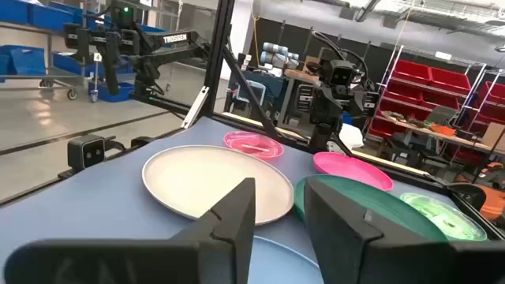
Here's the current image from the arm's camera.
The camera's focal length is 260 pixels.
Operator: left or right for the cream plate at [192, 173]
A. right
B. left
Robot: B
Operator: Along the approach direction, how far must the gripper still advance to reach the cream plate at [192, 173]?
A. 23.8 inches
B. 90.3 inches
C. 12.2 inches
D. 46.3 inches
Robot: C
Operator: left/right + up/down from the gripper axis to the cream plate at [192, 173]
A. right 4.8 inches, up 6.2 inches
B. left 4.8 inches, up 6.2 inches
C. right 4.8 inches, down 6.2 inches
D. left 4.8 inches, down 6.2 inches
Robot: D
